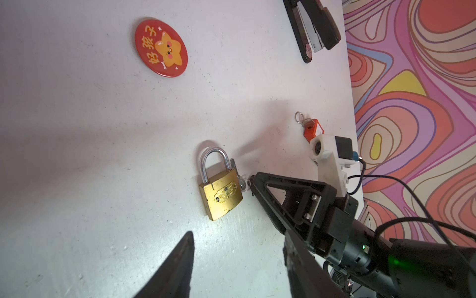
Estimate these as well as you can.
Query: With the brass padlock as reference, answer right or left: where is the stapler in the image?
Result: right
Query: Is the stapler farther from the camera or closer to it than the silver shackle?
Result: farther
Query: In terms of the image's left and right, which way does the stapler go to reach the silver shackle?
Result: left
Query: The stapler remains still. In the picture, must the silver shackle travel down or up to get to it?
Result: up
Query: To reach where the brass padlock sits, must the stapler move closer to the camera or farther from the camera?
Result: closer
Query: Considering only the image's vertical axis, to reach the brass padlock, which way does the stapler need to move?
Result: down
